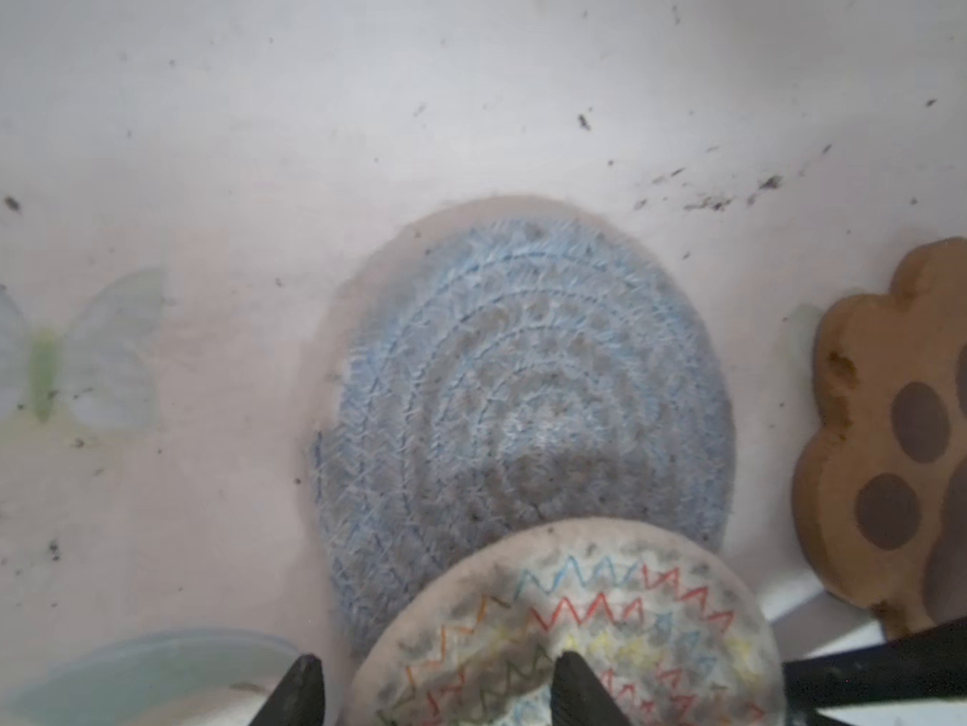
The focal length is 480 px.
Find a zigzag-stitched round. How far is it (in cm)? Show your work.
Position in the image: (536, 398)
Edge pixels: (314, 473), (713, 352)
Size in pixels = sqrt((713 - 314)^2 + (473 - 352)^2) = 417 px
Actual size ≈ 10.4 cm
Depth = focal length * actual size / size in pixels = 480 * 10.4 / 417 = 12.0 cm
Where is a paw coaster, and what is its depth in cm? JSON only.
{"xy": [940, 490], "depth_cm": 14.0}
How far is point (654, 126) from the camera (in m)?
0.123
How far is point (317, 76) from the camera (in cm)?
10.3
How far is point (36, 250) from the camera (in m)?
0.091
